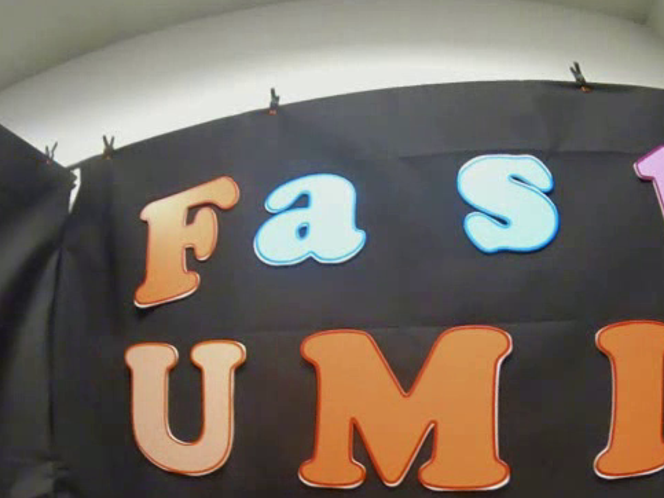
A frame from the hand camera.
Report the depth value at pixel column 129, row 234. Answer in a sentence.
The depth is 117.6 cm.
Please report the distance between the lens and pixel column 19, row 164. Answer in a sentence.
I'd estimate 120.8 cm.
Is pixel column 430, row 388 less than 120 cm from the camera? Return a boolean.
true
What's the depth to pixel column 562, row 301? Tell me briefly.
Approximately 73.9 cm.
